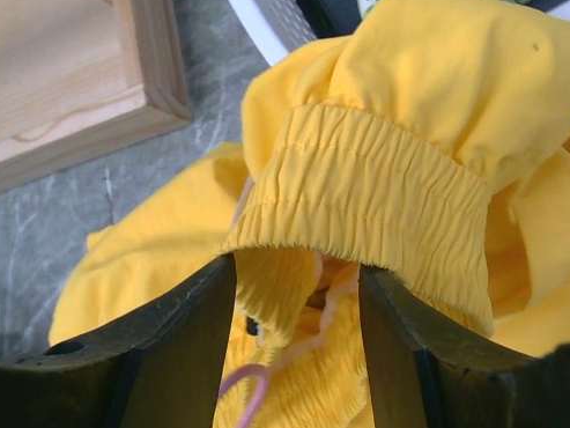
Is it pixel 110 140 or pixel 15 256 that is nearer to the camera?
pixel 110 140

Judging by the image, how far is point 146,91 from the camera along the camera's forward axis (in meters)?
0.308

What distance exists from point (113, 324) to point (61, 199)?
13.86 inches

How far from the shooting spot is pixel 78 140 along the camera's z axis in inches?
13.57

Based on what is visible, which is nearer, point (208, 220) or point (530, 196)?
point (530, 196)

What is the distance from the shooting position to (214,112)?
346 millimetres

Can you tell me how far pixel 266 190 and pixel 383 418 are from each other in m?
0.070

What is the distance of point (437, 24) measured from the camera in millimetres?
150

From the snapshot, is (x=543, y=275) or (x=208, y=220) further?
(x=208, y=220)

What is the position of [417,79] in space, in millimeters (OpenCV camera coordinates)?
(44, -45, 148)

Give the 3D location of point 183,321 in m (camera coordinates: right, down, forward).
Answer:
(-0.021, 0.022, 0.094)

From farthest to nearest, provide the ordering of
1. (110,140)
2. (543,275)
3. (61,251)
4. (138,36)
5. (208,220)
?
1. (61,251)
2. (110,140)
3. (138,36)
4. (208,220)
5. (543,275)

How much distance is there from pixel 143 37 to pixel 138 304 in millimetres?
184

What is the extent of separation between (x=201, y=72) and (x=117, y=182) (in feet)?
0.374

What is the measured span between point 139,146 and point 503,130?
29.4cm

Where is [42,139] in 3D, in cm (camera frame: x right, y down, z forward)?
(-17.9, -5.5, 34.3)

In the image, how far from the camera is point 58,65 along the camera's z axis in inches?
15.98

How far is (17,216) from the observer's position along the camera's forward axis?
0.425m

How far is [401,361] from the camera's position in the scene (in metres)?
0.078

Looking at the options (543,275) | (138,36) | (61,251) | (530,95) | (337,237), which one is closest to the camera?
(337,237)

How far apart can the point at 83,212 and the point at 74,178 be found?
31 millimetres

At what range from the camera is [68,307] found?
0.289 metres

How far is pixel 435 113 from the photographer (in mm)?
148
